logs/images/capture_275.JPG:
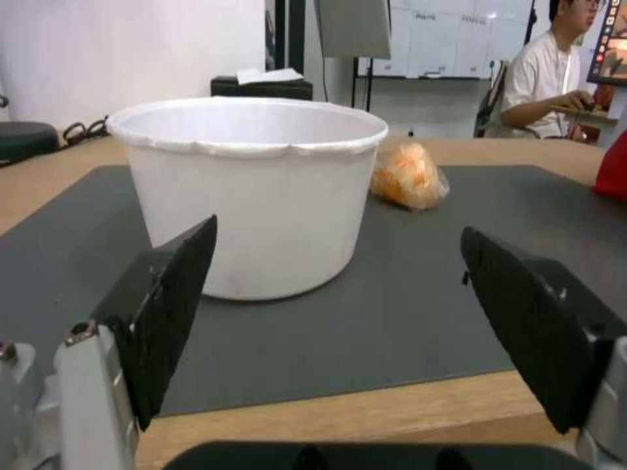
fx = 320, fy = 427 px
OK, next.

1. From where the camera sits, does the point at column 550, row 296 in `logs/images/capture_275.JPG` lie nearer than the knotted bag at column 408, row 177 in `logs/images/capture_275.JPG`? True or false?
true
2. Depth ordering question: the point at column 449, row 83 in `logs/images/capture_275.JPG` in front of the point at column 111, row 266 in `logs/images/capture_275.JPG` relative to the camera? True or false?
false
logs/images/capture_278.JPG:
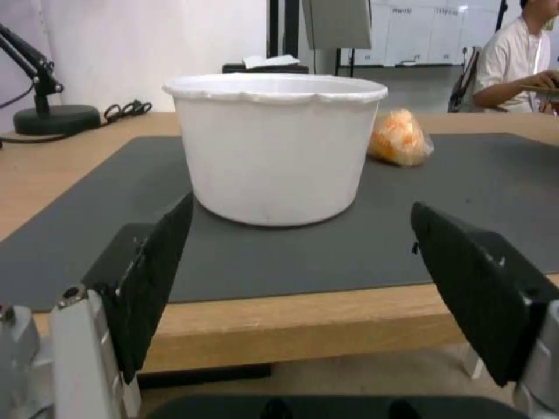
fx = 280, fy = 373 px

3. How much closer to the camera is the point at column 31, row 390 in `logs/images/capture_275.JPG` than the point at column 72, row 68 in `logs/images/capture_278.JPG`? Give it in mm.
640 mm
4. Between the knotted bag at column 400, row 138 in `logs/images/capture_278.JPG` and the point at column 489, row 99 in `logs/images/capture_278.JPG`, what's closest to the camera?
the knotted bag at column 400, row 138 in `logs/images/capture_278.JPG`
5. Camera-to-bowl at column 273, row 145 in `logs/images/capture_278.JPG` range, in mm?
234 mm
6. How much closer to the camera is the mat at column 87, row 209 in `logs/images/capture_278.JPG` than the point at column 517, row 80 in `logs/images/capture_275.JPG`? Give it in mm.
1541 mm
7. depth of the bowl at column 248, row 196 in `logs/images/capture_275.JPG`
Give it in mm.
206 mm
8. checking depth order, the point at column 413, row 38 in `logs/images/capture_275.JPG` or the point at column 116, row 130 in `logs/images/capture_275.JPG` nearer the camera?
the point at column 116, row 130 in `logs/images/capture_275.JPG`
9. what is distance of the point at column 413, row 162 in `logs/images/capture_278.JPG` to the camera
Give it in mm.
416 mm
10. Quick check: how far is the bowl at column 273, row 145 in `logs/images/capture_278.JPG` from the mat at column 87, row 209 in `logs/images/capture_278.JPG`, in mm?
212 mm
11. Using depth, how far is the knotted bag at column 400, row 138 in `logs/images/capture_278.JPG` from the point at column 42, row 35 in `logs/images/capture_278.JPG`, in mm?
809 mm
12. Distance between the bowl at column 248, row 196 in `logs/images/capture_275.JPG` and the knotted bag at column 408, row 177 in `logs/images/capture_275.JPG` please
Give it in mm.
245 mm
